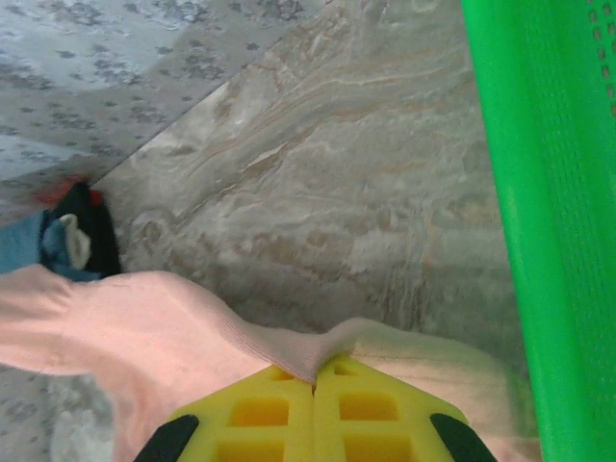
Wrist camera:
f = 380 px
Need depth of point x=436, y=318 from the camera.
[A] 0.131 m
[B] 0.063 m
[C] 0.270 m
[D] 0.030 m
C
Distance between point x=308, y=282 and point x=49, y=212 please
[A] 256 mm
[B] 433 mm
B
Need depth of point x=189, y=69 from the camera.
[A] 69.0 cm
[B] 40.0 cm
B
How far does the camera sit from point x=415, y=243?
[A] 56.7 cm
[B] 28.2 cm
B
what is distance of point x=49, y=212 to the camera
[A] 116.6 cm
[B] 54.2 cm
B
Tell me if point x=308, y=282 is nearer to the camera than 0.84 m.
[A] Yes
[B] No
A
